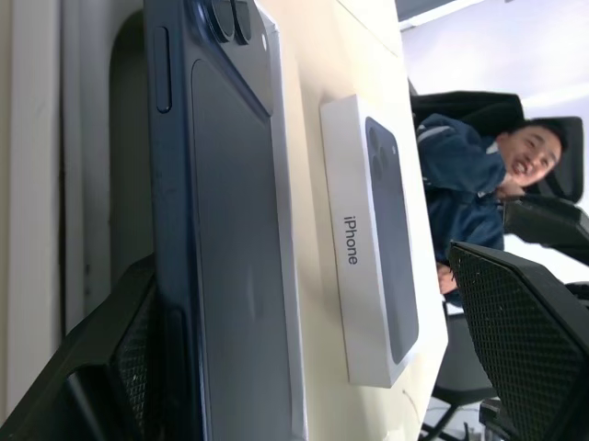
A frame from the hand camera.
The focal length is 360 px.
The camera sees the spot at pixel 545,378 at a depth of 61 mm.
The straight-line distance between the spot at pixel 190,298 and the spot at pixel 44,234 is 32 mm.
The spot at pixel 190,298 is at a depth of 71 mm.
The camera is separated from the spot at pixel 495,360 by 77 mm.
In this photo, of the spot at pixel 44,234 and the spot at pixel 386,58, the more distant one is the spot at pixel 386,58.
